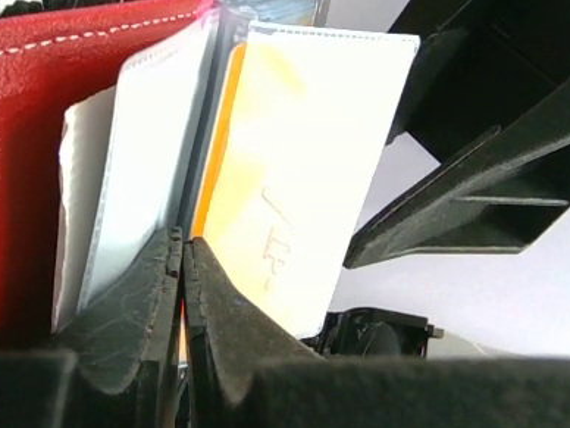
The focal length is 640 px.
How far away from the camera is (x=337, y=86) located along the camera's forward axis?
14.8 centimetres

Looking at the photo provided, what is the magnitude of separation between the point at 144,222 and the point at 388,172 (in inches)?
23.52

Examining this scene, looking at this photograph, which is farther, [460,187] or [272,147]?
[460,187]

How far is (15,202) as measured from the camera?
0.08 metres

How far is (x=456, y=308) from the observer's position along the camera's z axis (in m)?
0.78

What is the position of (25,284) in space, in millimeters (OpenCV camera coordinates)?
(-40, 11, 95)

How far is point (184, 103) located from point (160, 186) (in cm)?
1.7

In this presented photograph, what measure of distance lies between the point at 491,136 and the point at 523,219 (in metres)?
0.05

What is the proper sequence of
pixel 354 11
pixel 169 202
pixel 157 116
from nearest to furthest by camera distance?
1. pixel 157 116
2. pixel 169 202
3. pixel 354 11

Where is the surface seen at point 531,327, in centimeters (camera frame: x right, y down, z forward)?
(27.2, 12.6, 77.1)

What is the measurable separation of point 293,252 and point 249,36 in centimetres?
6.2

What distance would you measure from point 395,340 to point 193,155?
1.191 feet

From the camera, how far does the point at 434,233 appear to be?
20.6cm

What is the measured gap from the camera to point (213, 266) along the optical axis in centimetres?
12.0

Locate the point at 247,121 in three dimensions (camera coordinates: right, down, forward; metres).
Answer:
(-0.009, -0.021, 0.141)

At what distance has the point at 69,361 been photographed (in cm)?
3.4

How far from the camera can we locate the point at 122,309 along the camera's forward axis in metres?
0.10

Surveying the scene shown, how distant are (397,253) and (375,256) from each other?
0.036 ft

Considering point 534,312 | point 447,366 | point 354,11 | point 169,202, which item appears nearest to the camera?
point 447,366

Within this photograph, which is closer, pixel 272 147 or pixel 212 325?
pixel 212 325

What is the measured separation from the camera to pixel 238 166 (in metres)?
0.15

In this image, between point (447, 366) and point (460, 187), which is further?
point (460, 187)

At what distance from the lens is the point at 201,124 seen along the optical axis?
13.7cm
